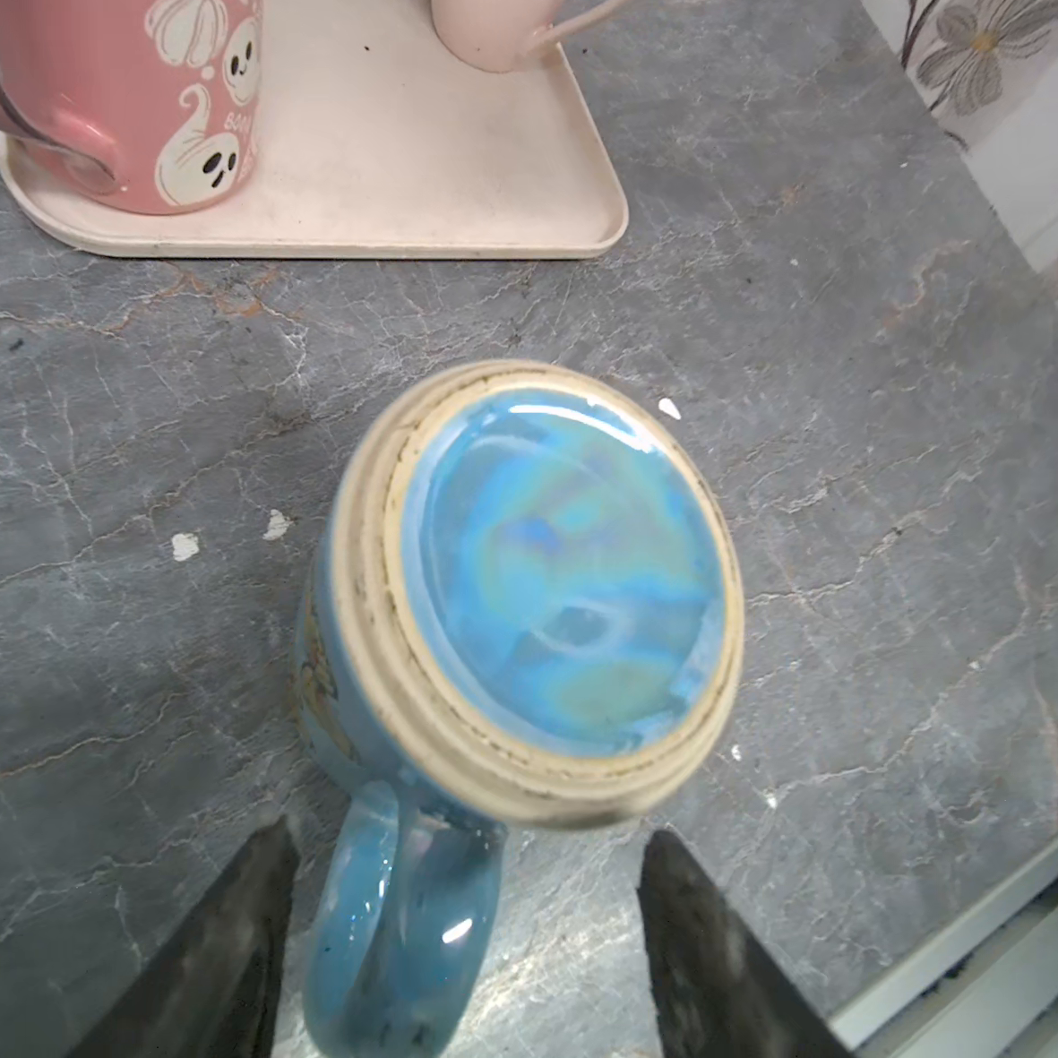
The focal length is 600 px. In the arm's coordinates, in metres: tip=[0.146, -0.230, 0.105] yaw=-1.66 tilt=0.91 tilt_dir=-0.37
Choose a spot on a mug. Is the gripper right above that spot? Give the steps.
Mug: at (521, 451)
Where the gripper would land: (345, 824)
Offset right in the image ≈ 0.007 m
Offset up in the image ≈ 0.062 m
Image right, in the arm's axes = (cos(yaw), sin(yaw)) = (cos(-1.66), sin(-1.66)) = (-0.089, -0.996)
Image up, in the arm's axes = (-sin(yaw), cos(yaw)) = (0.996, -0.089)
Move = offset right * image right + offset up * image up = 0.007 * (-0.089, -0.996) + 0.062 * (0.996, -0.089) = (0.061, -0.012) m
Goal = tip + move = (0.146, -0.230) + (0.061, -0.012) = (0.207, -0.242) m
Distance to move = sqrt(0.061^2 + (-0.012)^2) = 0.062 m
Lined up (within 0.02 m)? 0.062 >= 0.02, so no
